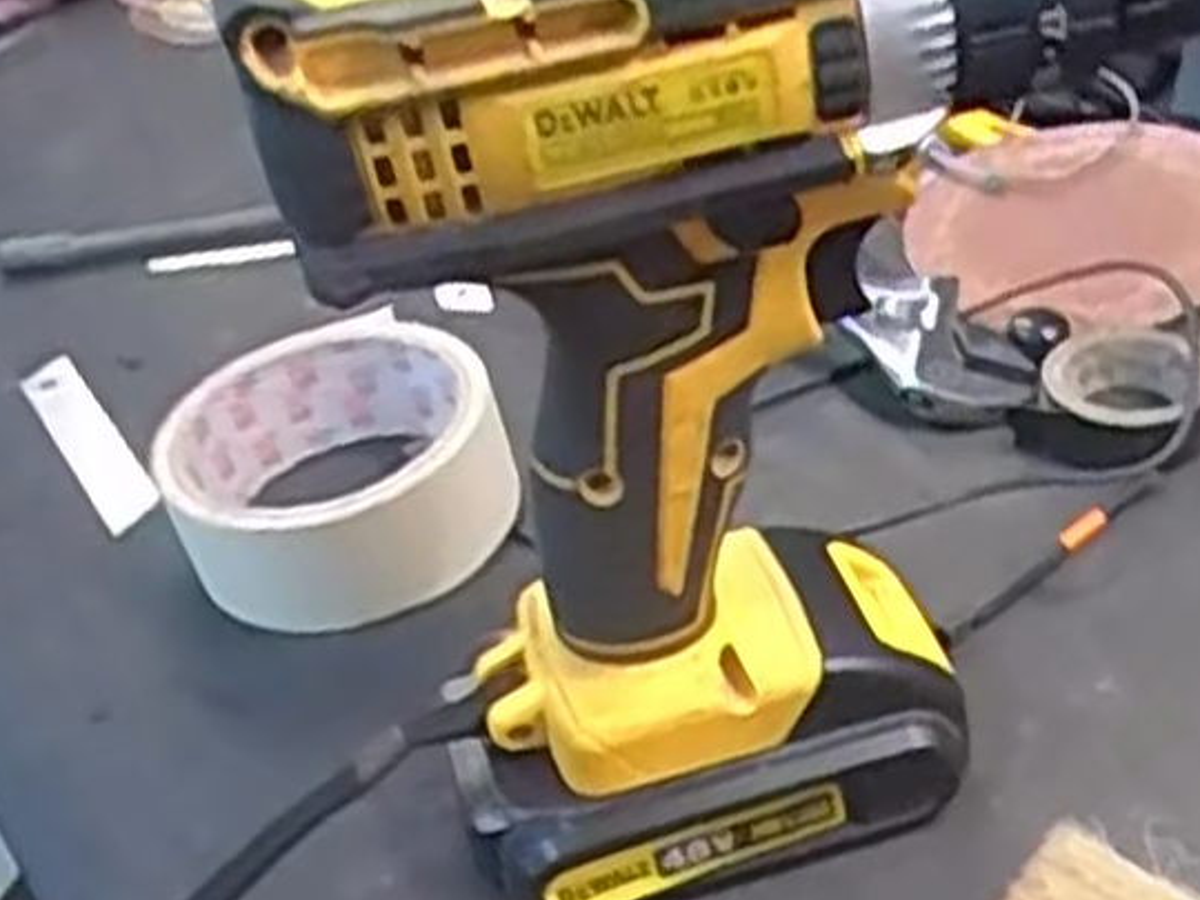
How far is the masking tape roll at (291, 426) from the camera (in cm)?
46.8
